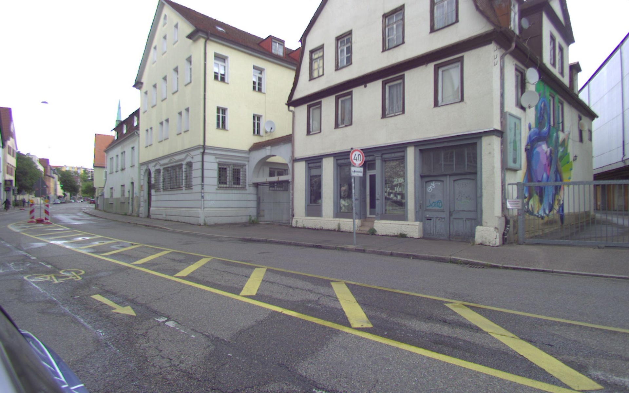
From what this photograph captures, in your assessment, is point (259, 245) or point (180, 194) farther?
point (180, 194)

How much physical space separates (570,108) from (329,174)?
13.3 meters

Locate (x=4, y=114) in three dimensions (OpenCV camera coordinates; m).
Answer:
(-44.15, -11.37, 47.23)

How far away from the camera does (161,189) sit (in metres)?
23.8

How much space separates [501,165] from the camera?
1078 centimetres

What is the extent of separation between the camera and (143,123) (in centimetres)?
2654

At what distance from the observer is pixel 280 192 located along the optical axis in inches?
899

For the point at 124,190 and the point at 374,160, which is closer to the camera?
the point at 374,160

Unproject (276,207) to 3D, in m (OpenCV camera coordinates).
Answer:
(-2.27, 0.79, 22.54)

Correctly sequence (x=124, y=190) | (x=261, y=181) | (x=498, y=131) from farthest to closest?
(x=124, y=190) > (x=261, y=181) > (x=498, y=131)

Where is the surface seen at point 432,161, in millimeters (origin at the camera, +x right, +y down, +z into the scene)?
(5063, -1357, 13430)

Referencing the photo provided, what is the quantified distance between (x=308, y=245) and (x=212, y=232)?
684cm

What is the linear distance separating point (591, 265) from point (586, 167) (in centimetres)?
1551

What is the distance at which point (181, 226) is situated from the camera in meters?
18.8

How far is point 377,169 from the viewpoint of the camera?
13.8 metres

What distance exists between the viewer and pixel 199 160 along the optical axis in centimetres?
1905

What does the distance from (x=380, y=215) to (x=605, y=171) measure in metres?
38.5

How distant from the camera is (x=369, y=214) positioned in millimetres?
14754

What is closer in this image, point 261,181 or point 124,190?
point 261,181

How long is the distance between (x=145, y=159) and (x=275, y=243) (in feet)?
61.1

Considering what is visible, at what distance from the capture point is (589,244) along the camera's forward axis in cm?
986

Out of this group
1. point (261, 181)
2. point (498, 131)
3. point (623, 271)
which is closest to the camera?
point (623, 271)

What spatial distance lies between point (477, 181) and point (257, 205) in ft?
44.5
